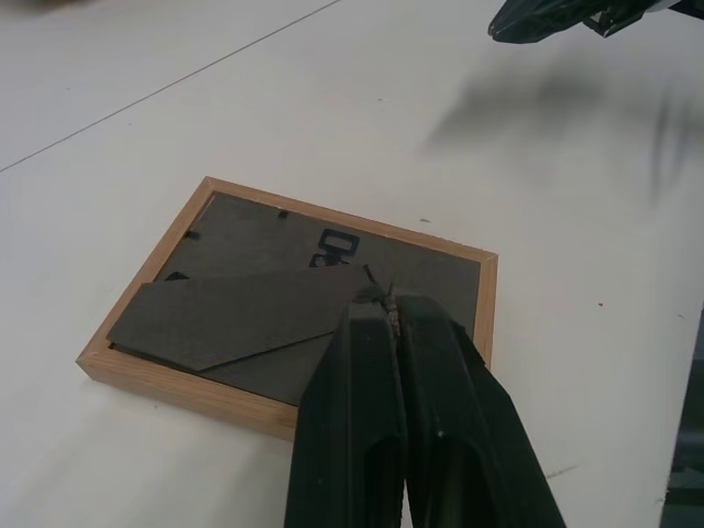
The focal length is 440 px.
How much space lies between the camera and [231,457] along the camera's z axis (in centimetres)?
16.4

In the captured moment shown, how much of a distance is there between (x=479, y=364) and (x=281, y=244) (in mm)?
140

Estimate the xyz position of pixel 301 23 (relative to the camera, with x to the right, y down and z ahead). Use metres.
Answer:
(-0.045, -0.219, 0.390)

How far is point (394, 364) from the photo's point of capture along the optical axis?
6.8 centimetres

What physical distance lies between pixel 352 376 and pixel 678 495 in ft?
0.671

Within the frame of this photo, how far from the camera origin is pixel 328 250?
7.80 inches

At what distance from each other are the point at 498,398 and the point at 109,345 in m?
0.145

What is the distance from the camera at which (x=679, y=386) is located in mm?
218

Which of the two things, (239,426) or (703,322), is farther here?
(703,322)

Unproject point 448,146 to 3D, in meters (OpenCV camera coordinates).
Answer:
(0.067, -0.082, 0.301)

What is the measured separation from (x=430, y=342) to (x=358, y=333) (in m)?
0.012

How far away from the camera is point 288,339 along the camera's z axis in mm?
164

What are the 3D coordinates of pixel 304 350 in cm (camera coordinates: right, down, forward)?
(-1.8, 3.2, 16.2)

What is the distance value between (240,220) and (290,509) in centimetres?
16.5

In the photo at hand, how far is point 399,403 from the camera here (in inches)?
2.42

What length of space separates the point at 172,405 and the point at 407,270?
11.2 centimetres

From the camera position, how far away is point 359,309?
0.083 meters

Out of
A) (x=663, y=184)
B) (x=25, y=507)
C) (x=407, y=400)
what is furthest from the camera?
(x=663, y=184)

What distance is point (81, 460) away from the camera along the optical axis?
161mm

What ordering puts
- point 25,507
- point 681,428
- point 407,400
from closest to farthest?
point 407,400
point 25,507
point 681,428

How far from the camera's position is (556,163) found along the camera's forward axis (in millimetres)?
303

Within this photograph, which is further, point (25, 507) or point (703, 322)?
point (703, 322)
